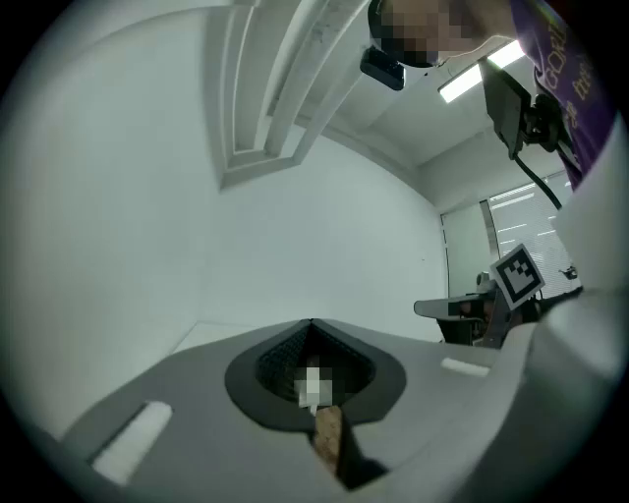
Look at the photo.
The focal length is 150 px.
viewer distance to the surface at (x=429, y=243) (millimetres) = 1821
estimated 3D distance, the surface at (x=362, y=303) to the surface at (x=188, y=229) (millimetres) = 1219
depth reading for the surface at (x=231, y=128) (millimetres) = 725
